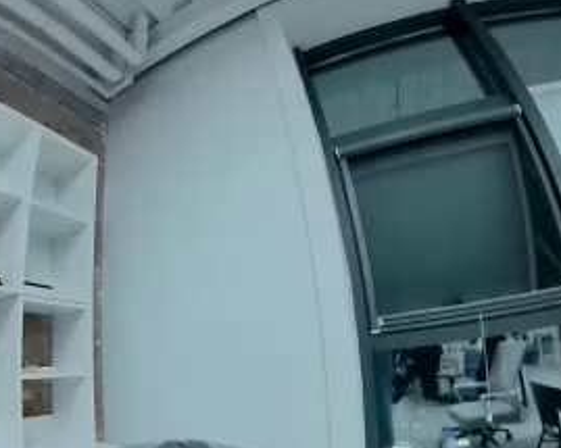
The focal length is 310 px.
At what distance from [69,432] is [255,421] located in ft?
2.25

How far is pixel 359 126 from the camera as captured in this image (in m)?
1.68

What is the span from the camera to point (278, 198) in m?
1.23

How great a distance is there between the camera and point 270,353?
103.4 cm

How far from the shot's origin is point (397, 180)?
1482mm

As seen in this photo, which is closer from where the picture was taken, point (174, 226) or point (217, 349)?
point (217, 349)

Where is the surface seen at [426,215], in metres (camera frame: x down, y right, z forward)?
(-0.048, 0.634, 1.409)

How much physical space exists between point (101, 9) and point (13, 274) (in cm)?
162.8

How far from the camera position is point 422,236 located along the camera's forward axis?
1.38 metres

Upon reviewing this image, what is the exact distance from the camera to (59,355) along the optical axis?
2.963ft

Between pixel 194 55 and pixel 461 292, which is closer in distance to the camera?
pixel 461 292

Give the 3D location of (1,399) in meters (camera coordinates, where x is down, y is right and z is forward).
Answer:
(0.514, -0.818, 0.598)

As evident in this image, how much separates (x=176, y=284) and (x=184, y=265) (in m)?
0.09

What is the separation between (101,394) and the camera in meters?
1.15

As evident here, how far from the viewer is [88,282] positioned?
982mm

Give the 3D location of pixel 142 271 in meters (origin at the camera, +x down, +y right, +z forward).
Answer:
(0.207, -0.613, 1.313)

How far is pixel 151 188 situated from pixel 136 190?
99mm

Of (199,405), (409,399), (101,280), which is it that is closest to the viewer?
(199,405)

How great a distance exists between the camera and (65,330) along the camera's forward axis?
0.93m

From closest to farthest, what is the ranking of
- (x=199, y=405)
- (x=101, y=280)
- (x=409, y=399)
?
(x=199, y=405) → (x=409, y=399) → (x=101, y=280)

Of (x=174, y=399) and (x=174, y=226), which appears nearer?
(x=174, y=399)

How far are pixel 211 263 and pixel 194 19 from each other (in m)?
1.34

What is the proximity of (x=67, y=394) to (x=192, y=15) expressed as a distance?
1963mm
